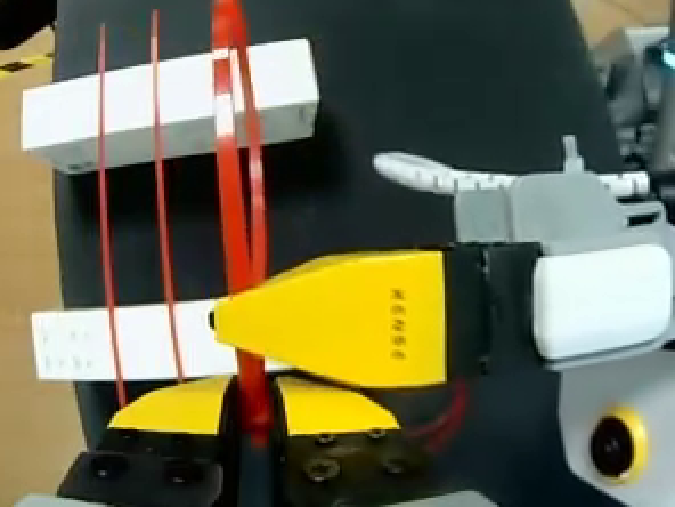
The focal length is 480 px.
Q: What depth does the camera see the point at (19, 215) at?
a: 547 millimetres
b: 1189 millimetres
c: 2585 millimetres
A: b
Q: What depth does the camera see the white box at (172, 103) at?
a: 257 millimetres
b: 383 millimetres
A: b
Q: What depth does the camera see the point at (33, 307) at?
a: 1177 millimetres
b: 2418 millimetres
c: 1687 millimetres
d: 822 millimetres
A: a
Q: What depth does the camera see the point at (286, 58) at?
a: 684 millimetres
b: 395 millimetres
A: b
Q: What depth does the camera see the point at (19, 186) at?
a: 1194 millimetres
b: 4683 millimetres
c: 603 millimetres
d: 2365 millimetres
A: a
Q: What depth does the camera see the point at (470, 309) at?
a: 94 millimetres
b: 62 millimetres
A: a
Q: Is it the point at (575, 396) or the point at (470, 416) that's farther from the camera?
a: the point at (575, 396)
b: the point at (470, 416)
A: b
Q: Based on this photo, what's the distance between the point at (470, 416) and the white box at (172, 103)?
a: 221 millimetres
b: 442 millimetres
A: b
